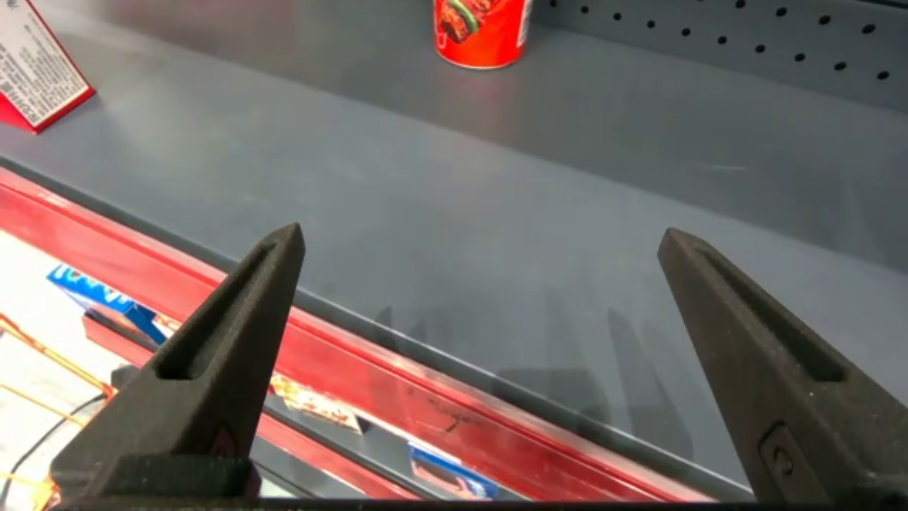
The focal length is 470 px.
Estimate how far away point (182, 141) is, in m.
0.298
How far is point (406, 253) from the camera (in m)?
0.247
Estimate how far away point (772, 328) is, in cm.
8.8
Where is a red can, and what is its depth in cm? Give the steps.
Location: (480, 26)
Edge pixels: (436, 34), (525, 34)
Apparent span = 525 - 436 = 89 px
Physical span ≈ 6.9 cm
Distance from the camera = focal length × physical span / apparent span = 470 × 6.9 / 89 = 36.4 cm
